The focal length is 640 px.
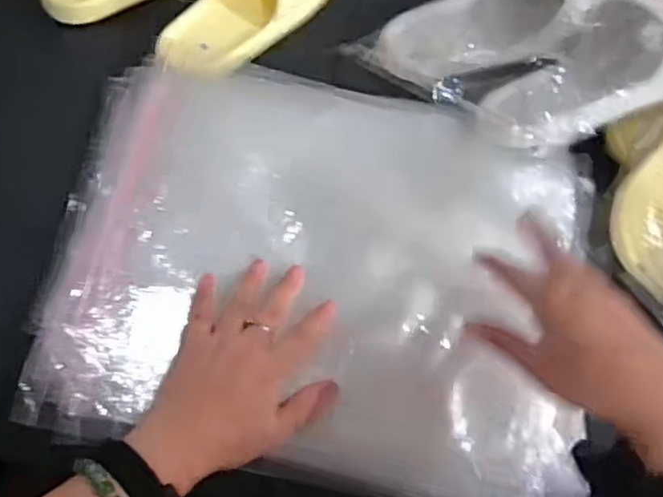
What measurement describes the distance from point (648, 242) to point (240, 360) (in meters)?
0.33

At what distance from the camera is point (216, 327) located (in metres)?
0.50

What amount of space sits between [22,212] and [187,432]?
0.45m

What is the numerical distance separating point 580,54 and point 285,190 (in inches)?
12.66

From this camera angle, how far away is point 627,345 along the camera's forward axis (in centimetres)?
37.4

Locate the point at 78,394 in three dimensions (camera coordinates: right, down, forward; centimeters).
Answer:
(-18.7, 10.8, 45.5)

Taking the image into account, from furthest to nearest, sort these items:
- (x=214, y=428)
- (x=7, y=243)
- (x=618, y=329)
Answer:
(x=7, y=243) → (x=214, y=428) → (x=618, y=329)

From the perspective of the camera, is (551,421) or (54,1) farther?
(54,1)

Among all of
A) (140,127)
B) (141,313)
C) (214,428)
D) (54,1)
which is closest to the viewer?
(214,428)

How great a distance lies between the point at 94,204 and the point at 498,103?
36.1cm

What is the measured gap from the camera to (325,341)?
52.1cm

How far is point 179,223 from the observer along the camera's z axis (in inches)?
20.94

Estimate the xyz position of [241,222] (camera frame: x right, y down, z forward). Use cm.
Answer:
(-7.8, -2.2, 54.4)

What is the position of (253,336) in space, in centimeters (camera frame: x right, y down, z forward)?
(-6.2, 6.9, 49.8)

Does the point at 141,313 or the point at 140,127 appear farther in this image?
the point at 140,127

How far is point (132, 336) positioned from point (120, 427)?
69 mm

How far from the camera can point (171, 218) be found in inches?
20.88

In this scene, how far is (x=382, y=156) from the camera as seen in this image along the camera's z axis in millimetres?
560

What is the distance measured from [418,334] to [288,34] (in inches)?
13.86

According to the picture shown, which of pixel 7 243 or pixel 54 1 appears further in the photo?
pixel 7 243

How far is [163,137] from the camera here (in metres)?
0.55

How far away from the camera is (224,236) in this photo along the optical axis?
539mm

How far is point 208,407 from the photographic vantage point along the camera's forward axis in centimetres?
45.9
